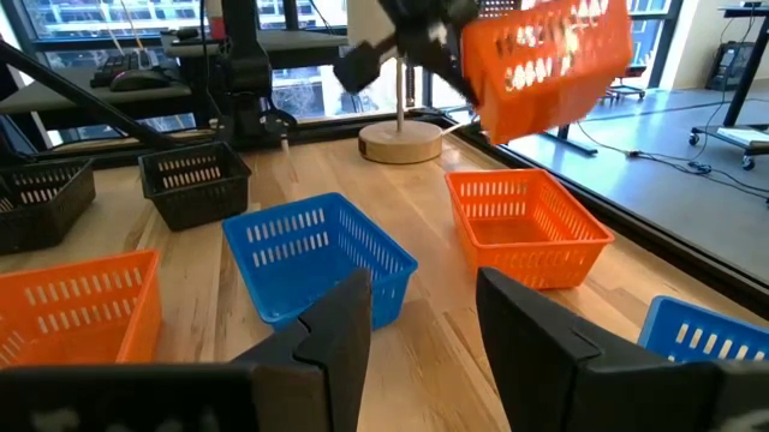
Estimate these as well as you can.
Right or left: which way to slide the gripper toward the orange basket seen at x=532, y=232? Right.
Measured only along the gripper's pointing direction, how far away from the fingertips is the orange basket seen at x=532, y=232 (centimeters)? 28.6 cm.
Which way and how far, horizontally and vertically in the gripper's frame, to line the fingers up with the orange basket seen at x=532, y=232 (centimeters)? 13.9 cm to the right, then 10.5 cm down.
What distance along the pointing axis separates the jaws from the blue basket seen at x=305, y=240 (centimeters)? 25.5 cm.
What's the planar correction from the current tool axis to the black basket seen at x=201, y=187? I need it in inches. 8.7 in to the left, then 2.6 in down.
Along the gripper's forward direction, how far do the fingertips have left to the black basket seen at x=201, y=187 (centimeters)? 31.7 cm.
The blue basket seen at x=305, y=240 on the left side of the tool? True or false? True.
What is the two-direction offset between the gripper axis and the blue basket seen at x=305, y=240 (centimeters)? 9.5 cm to the left, then 10.1 cm down.
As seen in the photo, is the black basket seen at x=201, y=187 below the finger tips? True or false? False.
